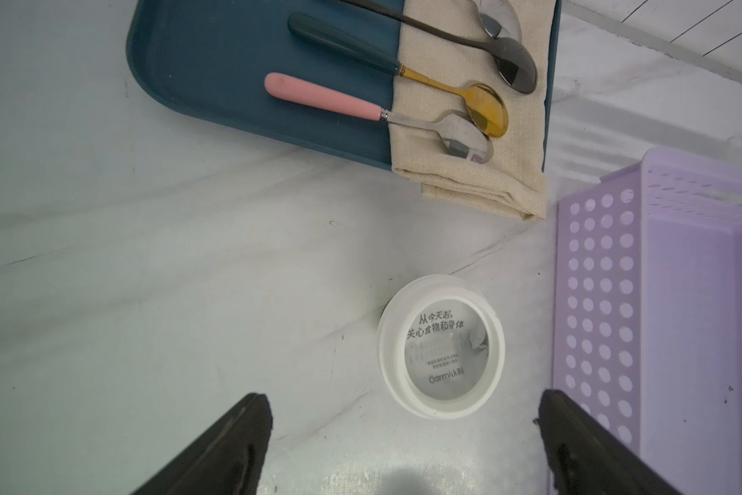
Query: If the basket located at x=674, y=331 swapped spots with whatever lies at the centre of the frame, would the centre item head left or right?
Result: right
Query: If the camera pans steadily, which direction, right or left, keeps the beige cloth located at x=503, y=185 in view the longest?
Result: right
